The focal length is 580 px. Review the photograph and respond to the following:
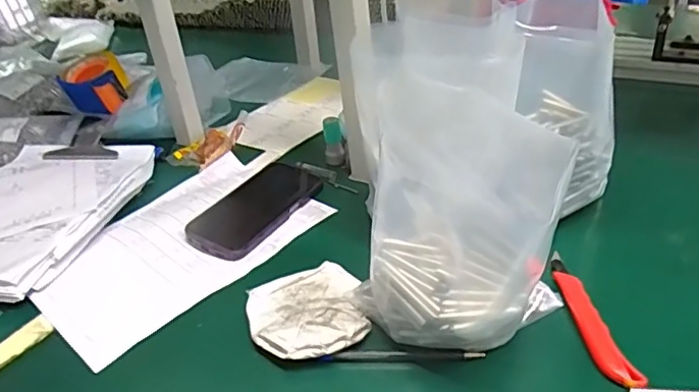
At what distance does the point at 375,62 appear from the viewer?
0.533 m

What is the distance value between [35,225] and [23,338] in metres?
0.179

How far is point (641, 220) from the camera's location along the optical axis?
0.590m

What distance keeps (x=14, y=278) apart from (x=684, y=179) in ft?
2.348

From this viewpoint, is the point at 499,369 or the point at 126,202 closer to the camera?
the point at 499,369

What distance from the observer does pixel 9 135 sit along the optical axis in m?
0.928

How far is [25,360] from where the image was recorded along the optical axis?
1.684 ft

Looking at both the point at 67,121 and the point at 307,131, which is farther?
the point at 67,121

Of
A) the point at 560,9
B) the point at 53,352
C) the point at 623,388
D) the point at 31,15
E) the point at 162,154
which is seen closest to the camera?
the point at 623,388

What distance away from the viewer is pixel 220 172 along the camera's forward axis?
30.13 inches

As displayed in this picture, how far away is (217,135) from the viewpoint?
32.19 inches

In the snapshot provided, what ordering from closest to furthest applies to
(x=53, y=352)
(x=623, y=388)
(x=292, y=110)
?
(x=623, y=388), (x=53, y=352), (x=292, y=110)

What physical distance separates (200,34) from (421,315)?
139.1cm

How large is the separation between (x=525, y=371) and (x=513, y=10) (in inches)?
13.39

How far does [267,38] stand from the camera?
1534 mm

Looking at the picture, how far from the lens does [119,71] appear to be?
1053 mm

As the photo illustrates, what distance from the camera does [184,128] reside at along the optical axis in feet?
2.852

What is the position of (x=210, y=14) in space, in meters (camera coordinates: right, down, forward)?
(-0.373, -0.486, 1.543)

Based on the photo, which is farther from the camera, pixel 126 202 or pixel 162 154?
pixel 162 154

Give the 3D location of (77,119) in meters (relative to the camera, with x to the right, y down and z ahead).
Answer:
(-0.493, -0.139, 1.042)

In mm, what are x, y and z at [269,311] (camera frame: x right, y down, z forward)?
(-73, 104, 520)

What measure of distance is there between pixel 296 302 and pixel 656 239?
35.8 cm

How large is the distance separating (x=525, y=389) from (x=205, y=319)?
287mm
